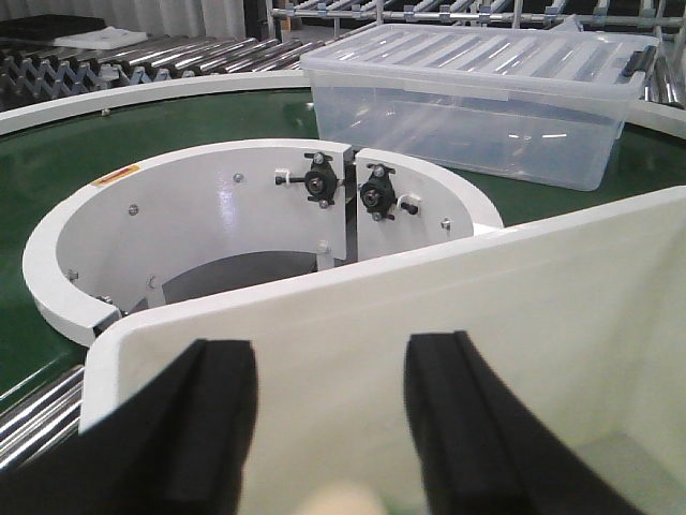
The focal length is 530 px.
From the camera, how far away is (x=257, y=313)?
0.919 ft

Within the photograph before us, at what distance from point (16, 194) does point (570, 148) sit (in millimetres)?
958

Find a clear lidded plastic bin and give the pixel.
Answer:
[472,97]

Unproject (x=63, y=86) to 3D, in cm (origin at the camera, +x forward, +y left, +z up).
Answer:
(234.7, 116.8, 66.1)

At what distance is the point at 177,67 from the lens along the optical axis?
6.719 feet

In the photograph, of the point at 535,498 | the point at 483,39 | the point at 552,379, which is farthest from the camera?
the point at 483,39

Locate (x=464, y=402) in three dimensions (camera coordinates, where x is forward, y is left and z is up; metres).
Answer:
(0.094, -0.024, -0.029)

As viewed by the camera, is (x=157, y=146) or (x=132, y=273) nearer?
(x=132, y=273)

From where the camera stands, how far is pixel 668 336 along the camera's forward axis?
1.262 ft

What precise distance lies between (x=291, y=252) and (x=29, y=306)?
54.4 centimetres

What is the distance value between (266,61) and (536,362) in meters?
1.866

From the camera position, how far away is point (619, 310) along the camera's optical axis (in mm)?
372

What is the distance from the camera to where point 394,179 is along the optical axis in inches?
37.36

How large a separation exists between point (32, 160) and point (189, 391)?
1213mm

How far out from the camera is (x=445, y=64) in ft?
3.236

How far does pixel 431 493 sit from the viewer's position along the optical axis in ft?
0.314

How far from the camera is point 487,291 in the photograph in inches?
12.73

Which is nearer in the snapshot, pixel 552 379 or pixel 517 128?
pixel 552 379
